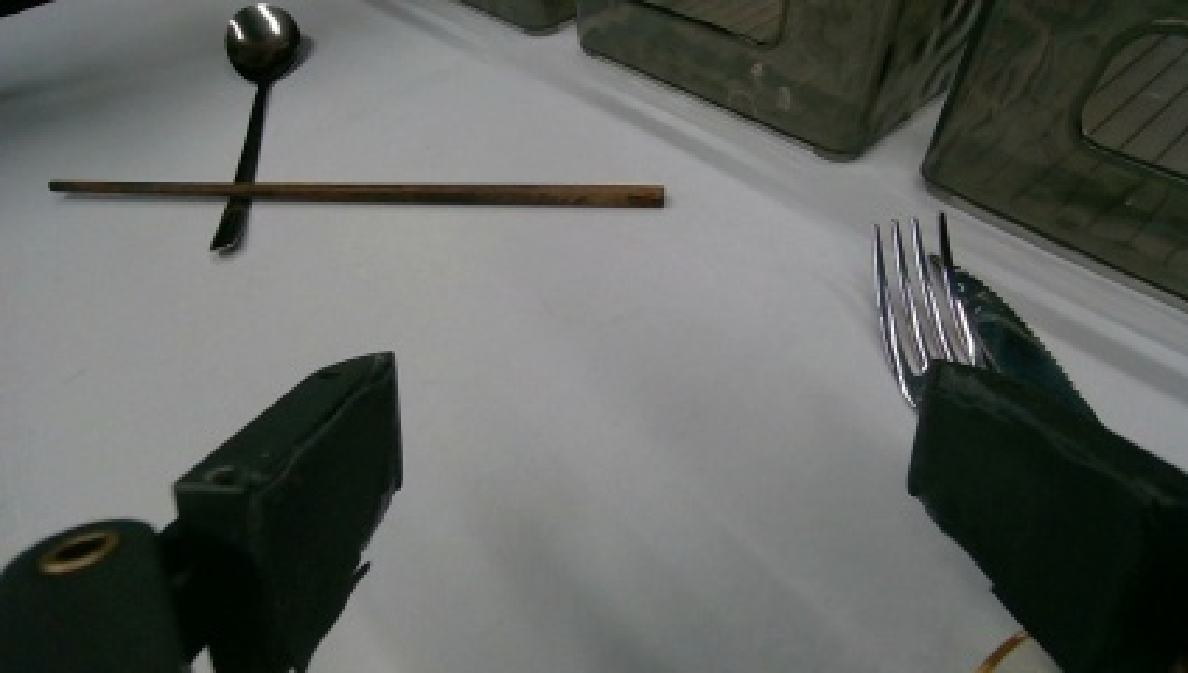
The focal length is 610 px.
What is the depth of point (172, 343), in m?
0.19
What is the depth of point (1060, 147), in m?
0.16
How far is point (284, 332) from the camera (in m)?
0.19
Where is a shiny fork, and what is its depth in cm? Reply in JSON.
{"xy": [926, 329], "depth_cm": 16.3}
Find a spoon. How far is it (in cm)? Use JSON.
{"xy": [278, 40], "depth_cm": 30.6}
